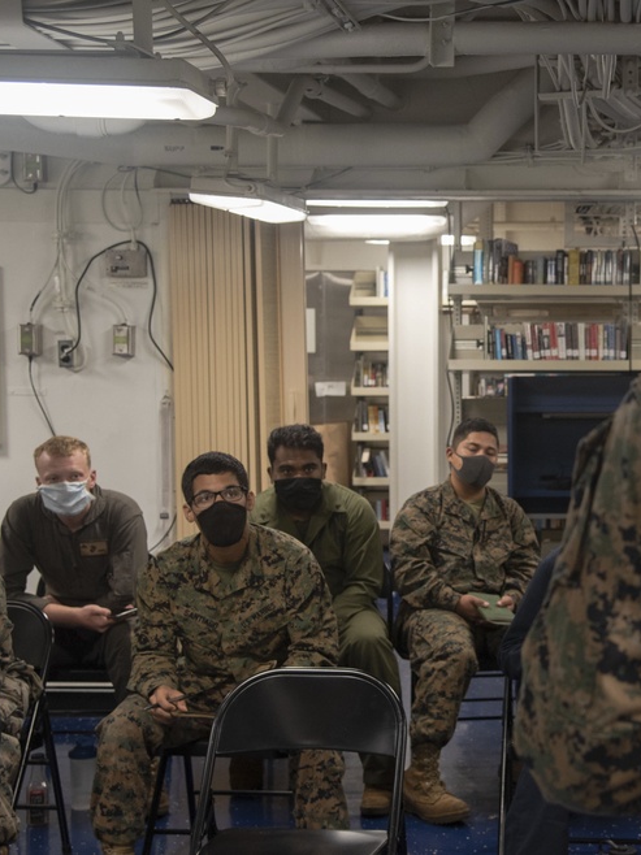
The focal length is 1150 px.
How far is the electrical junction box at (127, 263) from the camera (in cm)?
689.1
